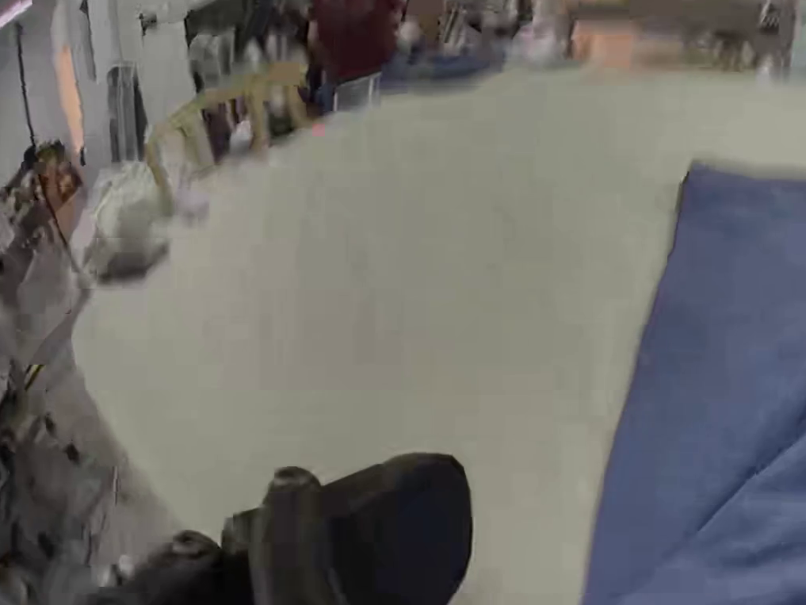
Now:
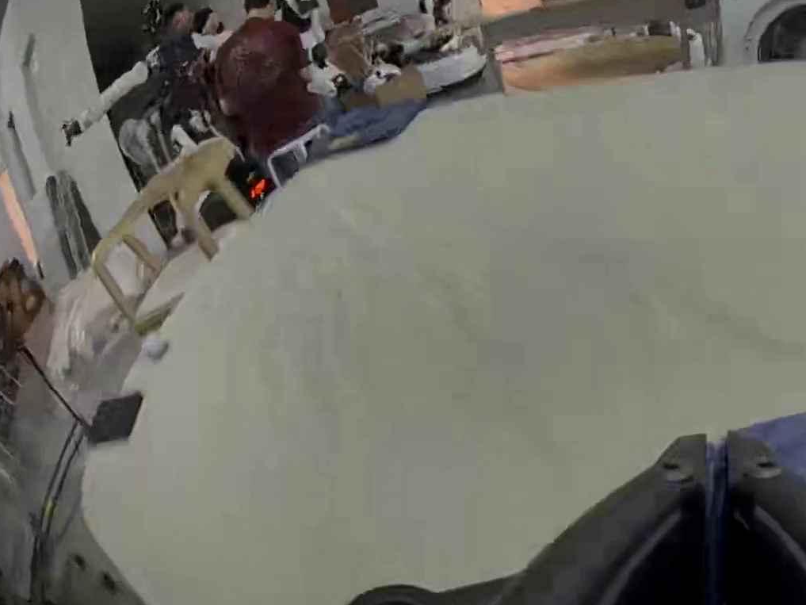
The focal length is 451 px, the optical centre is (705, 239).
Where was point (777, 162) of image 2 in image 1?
out of view
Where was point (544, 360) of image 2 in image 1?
[579, 260]
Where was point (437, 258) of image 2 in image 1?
[493, 172]
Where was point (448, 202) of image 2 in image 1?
[511, 134]
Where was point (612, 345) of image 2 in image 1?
[647, 259]
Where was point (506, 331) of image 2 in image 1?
[547, 234]
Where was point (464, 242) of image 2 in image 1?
[521, 164]
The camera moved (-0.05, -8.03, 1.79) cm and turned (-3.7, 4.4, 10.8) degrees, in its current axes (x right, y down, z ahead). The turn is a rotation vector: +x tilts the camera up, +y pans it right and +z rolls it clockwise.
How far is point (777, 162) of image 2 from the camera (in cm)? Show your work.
In image 1: out of view, so can't triangulate
Depth ≈ 58.7 cm
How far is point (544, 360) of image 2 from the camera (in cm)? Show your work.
In image 1: (579, 260)
Lens distortion: too large to triangulate
Depth ≈ 33.9 cm
